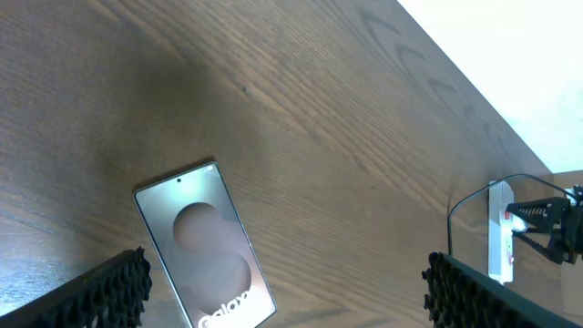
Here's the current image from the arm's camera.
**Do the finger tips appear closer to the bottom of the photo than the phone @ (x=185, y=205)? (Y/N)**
Y

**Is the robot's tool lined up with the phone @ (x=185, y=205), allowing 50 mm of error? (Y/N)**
N

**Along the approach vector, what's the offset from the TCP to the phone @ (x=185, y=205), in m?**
0.148 m

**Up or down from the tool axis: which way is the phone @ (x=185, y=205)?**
down

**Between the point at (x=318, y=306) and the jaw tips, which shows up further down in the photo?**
the point at (x=318, y=306)

